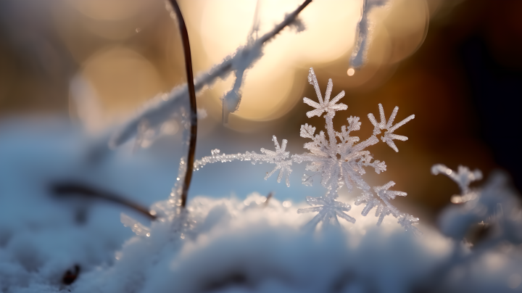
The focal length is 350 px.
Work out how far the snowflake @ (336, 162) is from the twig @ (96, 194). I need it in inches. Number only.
1.2
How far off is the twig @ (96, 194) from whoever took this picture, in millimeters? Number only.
44
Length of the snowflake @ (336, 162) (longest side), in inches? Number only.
0.7
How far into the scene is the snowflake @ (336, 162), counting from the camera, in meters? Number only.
0.030
